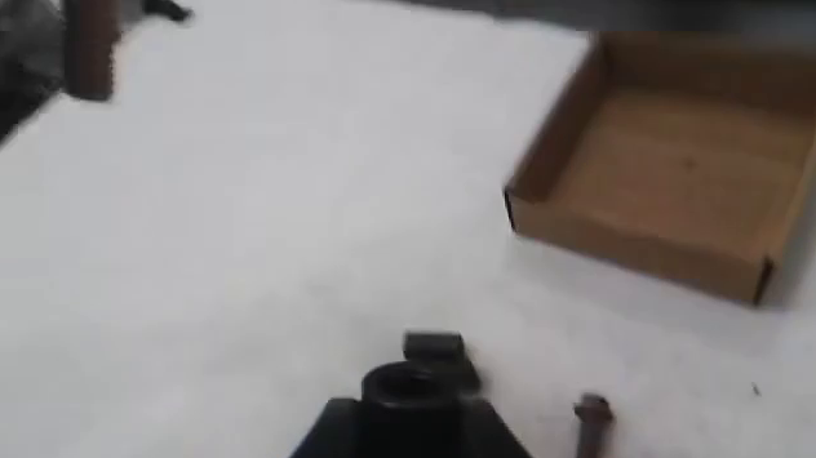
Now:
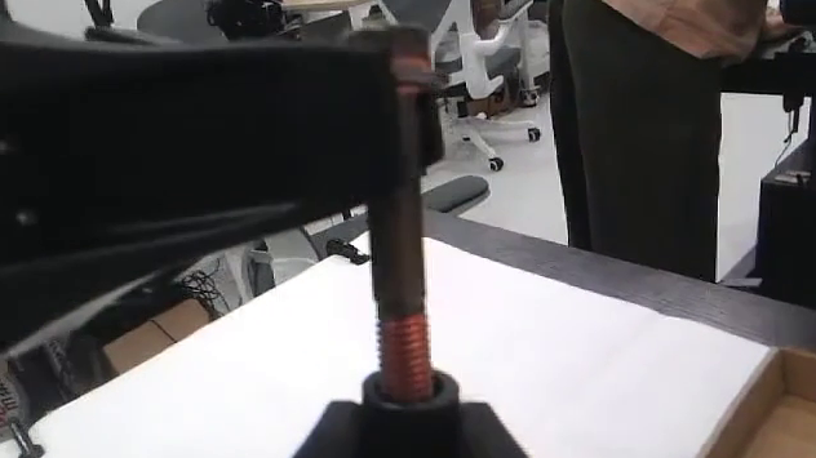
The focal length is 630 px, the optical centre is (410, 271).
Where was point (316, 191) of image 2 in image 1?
moved
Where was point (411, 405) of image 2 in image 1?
moved
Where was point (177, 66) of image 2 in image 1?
moved
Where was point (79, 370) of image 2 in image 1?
out of view
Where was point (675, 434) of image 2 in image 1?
[513, 151]
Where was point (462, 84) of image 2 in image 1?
out of view
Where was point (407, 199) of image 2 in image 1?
moved
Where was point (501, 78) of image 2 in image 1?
out of view
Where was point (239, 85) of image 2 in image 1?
out of view
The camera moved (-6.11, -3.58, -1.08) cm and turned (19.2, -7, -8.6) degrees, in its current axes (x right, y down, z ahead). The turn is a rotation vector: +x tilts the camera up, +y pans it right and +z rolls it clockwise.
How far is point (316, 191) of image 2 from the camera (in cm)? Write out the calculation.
In image 1: it moved, so can't triangulate
Depth by eye ≈ 9.4 cm
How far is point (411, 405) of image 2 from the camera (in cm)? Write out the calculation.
In image 1: it moved, so can't triangulate
Depth by eye ≈ 10.3 cm
